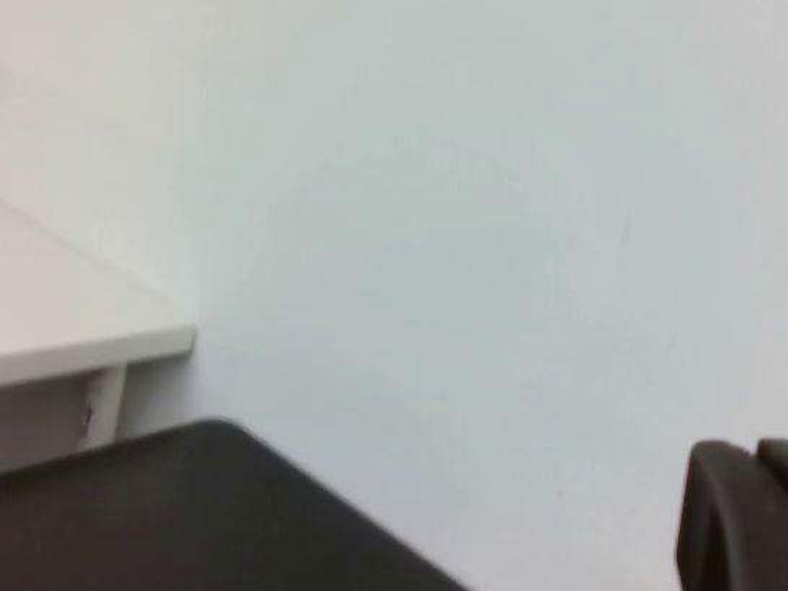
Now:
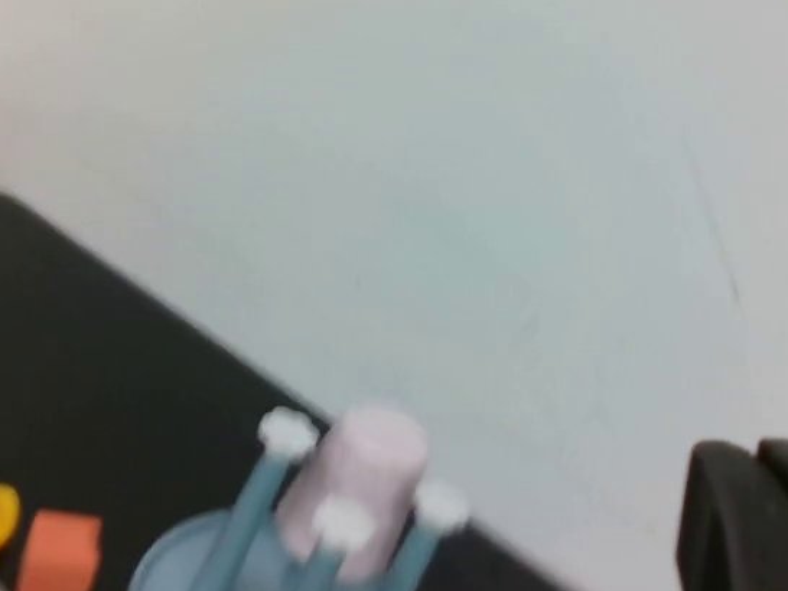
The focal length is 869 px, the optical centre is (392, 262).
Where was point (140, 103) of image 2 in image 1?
[339, 330]
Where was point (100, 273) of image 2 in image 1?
[315, 491]
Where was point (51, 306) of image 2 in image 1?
[275, 532]
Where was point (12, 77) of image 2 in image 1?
[229, 316]
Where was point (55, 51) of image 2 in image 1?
[263, 291]
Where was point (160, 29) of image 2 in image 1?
[351, 265]
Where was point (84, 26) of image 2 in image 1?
[286, 268]
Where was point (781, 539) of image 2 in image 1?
on the gripper
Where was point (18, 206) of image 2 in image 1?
[241, 432]
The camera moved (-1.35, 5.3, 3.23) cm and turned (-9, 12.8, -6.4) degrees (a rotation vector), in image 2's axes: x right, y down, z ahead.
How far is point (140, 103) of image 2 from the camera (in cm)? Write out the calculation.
In image 1: (339, 330)
Lens distortion: small
Without the rotation = (339, 330) rotated by (9, -12.8, 6.4) degrees = (138, 175)
Parallax in y = 175 − 103 = 72 px
Pixels from centre = 175 − 262 = -87 px
Depth = (focal length × move down − pixels from centre × move ahead) / parallax = (869 × 5.3 − (-87) × 3.23) / 72 = (4605.7 − (-281.01)) / 72 = 4886.71 / 72 = 67.9 cm
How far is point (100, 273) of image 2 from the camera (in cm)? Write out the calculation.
In image 1: (315, 491)
Lens distortion: small
Without the rotation = (315, 491) rotated by (9, -12.8, 6.4) degrees = (99, 336)
Parallax in y = 336 − 273 = 63 px
Pixels from centre = 336 − 262 = 74 px
Depth = (focal length × move down − pixels from centre × move ahead) / parallax = (869 × 5.3 − 74 × 3.23) / 63 = (4605.7 − 239.02) / 63 = 4366.68 / 63 = 69.3 cm
